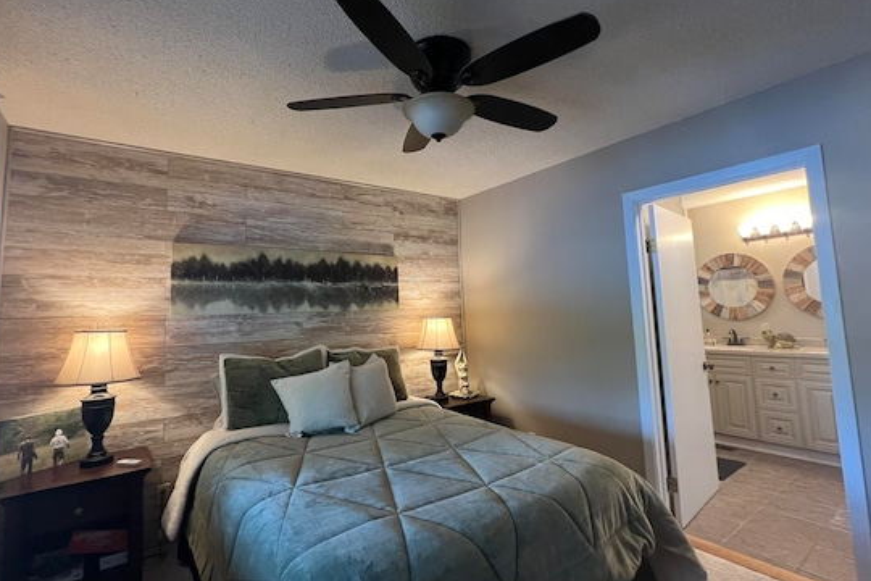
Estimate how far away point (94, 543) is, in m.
2.057
